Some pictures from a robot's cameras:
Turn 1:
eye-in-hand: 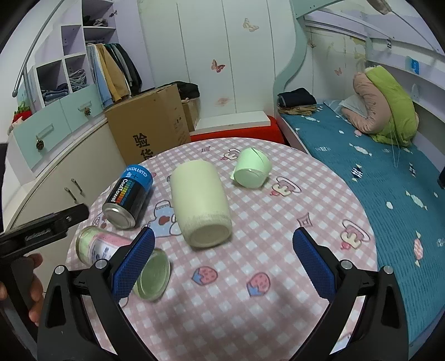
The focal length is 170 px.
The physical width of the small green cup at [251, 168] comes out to 5.7 centimetres.
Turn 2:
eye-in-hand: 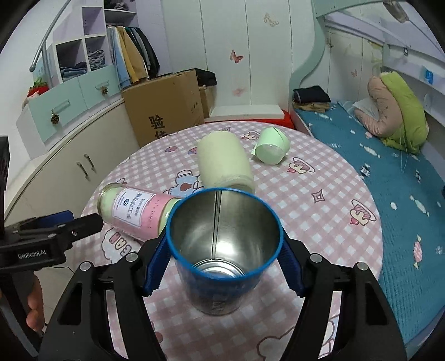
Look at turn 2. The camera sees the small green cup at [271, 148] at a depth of 28.3 centimetres.
